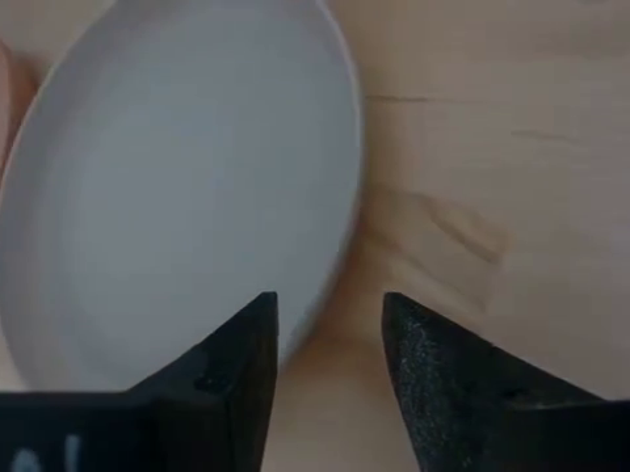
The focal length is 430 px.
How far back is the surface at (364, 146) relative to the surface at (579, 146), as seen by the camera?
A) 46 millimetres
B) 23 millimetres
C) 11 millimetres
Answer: B)
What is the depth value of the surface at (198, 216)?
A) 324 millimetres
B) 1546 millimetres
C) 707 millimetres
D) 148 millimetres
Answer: D)
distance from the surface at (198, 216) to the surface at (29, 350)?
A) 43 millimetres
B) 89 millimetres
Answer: B)
